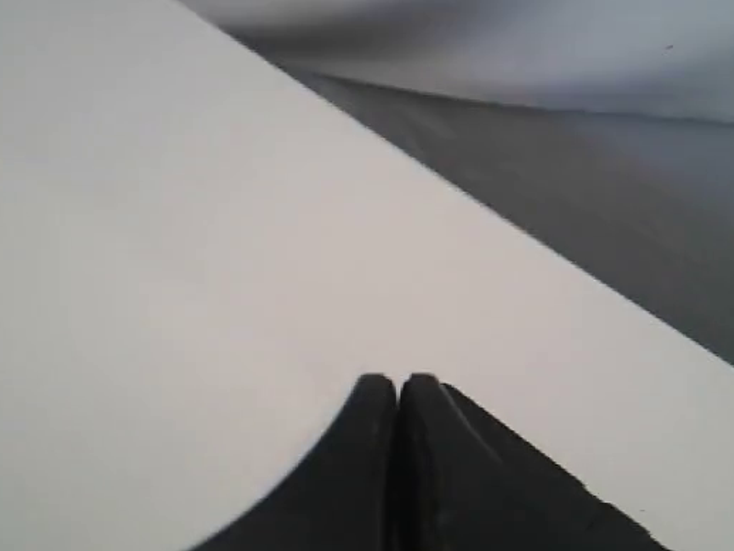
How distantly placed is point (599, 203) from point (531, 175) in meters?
0.096

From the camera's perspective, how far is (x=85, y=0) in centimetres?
73.5

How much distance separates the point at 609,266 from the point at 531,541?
0.877 m

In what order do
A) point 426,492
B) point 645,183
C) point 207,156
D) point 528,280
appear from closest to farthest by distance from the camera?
point 426,492 → point 528,280 → point 207,156 → point 645,183

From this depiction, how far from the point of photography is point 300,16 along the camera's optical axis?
100.0 cm

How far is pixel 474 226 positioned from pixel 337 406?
0.689ft

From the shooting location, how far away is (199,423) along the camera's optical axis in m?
0.424

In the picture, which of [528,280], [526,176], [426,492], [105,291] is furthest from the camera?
[526,176]

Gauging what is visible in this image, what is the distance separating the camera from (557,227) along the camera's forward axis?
3.008ft

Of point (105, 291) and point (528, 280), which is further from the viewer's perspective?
point (528, 280)

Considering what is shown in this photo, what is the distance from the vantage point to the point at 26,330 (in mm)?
451

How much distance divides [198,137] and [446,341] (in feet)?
0.938

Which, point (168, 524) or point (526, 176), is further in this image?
point (526, 176)

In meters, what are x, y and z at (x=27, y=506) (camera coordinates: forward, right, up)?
(0.378, -0.178, -0.121)

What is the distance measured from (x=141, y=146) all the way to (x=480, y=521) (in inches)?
22.46

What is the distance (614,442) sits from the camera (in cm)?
45.2

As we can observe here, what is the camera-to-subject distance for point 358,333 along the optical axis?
485mm

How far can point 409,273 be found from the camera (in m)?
0.530

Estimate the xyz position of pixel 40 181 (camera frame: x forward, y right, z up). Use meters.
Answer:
(0.546, -0.249, 0.072)

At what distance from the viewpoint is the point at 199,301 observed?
485 millimetres

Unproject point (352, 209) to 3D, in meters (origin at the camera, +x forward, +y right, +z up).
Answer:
(0.571, -0.012, 0.054)

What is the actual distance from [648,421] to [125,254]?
0.378 metres
